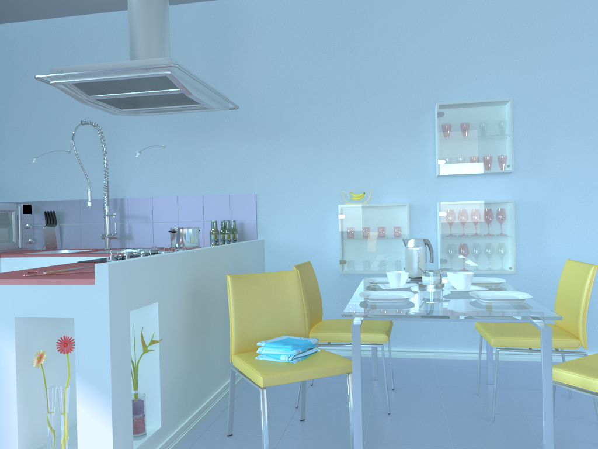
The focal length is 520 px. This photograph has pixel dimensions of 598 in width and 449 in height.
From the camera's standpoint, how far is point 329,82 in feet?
11.6

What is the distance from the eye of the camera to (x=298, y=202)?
11.7 feet

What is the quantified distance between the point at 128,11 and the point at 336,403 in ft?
7.37

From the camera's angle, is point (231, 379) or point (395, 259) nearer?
point (231, 379)

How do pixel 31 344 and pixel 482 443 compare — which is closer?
pixel 31 344

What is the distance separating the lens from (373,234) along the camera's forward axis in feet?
10.9

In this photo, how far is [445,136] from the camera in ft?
10.6

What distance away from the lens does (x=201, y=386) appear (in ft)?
8.03

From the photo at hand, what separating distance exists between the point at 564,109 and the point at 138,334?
283cm

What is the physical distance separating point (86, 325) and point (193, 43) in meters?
2.58

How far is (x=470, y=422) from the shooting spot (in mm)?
2334

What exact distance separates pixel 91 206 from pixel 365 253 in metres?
1.94

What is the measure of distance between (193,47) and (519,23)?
220 centimetres

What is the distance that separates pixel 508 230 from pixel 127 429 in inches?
95.3

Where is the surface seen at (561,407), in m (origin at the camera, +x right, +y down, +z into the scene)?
(1.26, 0.88, 2.49)

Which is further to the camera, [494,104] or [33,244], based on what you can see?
[33,244]

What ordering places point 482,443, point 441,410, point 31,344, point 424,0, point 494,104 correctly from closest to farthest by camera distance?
point 31,344
point 482,443
point 441,410
point 494,104
point 424,0

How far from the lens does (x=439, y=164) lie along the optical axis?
10.6ft

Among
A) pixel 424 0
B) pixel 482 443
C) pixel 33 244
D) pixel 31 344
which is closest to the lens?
pixel 31 344

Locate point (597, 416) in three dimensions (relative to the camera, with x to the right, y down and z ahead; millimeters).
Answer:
(1316, 845, 2281)

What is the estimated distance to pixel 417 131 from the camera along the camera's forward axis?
3415 mm

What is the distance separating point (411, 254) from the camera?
9.14 feet

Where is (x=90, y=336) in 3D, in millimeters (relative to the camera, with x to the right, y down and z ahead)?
(-689, 369, 1710)
